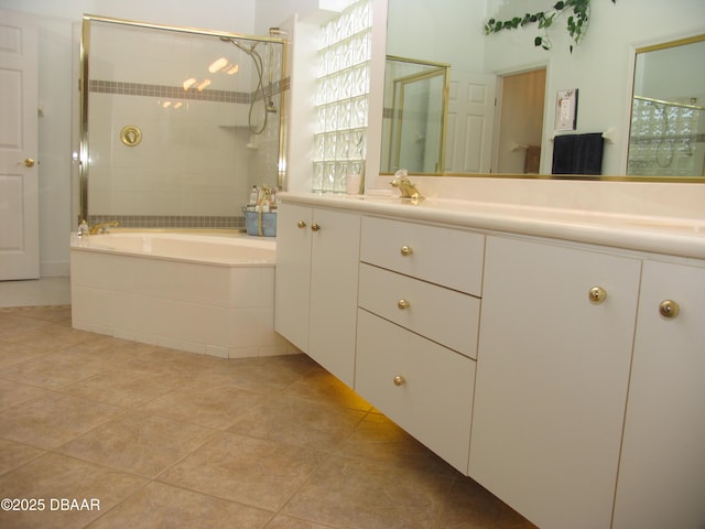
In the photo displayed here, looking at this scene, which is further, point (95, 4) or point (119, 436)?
point (95, 4)

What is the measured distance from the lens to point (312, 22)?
3609 millimetres

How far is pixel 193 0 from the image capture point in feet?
14.5

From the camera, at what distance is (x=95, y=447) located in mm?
1835

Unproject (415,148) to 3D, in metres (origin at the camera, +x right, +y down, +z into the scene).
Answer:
(0.26, -0.48, 2.54)

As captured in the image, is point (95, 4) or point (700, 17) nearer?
point (700, 17)

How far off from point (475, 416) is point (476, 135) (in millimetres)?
1097

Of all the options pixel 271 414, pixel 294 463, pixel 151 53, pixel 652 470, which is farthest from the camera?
pixel 151 53

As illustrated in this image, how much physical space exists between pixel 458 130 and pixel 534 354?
1215 millimetres

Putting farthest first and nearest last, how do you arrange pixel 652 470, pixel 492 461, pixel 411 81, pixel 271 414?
1. pixel 411 81
2. pixel 271 414
3. pixel 492 461
4. pixel 652 470

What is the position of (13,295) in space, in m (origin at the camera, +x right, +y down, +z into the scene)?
(-2.07, 0.19, 3.76)

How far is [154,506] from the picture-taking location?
1.54 meters

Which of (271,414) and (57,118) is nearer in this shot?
(271,414)

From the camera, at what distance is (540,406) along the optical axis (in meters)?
1.21

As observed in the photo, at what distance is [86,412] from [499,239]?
5.09 feet

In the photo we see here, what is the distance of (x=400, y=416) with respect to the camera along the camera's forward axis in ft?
5.67

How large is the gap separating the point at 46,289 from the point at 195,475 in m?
2.79

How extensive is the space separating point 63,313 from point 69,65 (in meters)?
1.88

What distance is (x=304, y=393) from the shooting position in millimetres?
2383

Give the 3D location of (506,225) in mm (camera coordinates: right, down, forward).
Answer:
(324, -82, 1292)

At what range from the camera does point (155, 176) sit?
12.9 feet

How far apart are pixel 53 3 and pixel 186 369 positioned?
302 centimetres

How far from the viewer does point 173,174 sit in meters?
3.96
